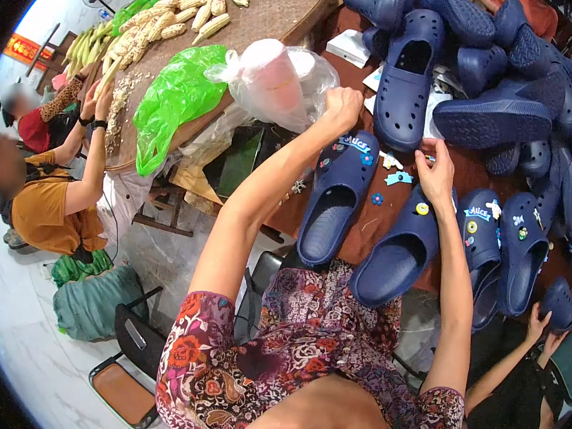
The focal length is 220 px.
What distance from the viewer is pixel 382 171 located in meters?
0.429

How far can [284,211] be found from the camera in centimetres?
46.9

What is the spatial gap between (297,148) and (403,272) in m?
0.312

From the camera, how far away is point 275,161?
1.033 feet

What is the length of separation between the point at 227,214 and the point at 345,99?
282mm

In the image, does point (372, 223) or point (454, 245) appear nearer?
point (454, 245)

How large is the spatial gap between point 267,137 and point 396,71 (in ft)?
1.012

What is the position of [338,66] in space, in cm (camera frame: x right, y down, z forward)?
(13.0, -38.8, 47.0)

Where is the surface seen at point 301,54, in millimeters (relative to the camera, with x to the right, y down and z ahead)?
(24, -312, 348)

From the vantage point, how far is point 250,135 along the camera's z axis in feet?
1.751

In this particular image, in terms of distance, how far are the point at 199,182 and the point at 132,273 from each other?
1451mm

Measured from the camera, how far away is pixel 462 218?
0.349 m

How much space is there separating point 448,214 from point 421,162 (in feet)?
0.358

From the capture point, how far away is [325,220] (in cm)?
42.6

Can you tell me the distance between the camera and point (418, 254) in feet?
1.253

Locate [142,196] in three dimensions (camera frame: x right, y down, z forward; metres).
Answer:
(-0.589, -0.072, 0.760)

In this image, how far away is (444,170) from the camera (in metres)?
0.301

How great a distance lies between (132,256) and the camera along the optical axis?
143.9 centimetres

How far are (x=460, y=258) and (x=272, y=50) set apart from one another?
0.432m
